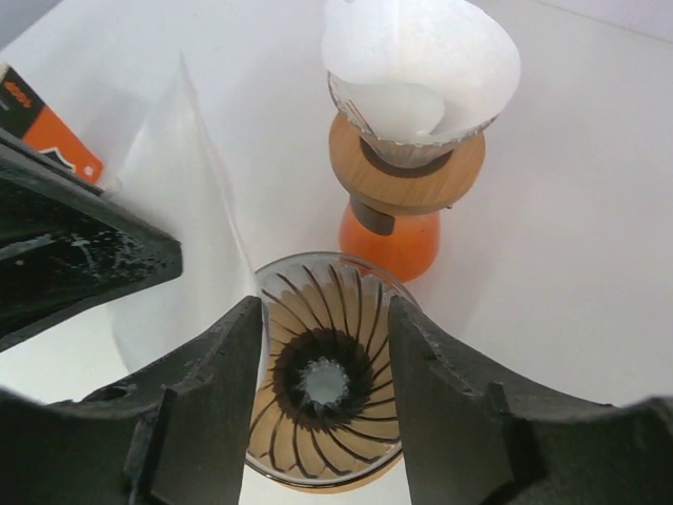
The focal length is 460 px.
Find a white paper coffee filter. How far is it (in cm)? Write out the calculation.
Location: (429, 42)
Endpoints: (330, 71), (519, 71)
Apparent size = 519 - 330 = 189 px
Real size: about 9.6 cm
Distance from the camera = focal length * real size / apparent size = 460 * 9.6 / 189 = 23.4 cm
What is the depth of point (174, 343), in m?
0.148
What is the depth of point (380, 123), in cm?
22.5
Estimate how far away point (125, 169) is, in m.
0.118
